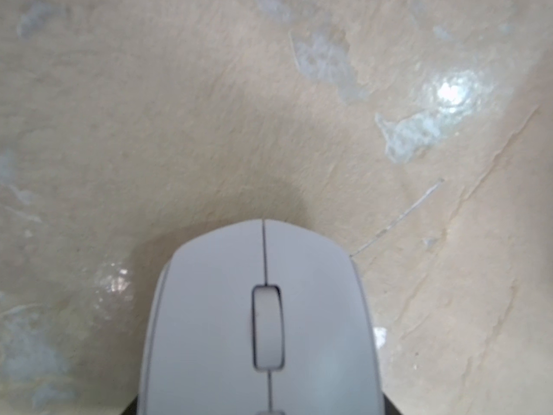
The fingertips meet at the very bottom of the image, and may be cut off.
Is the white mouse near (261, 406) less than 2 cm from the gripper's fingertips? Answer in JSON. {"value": false}
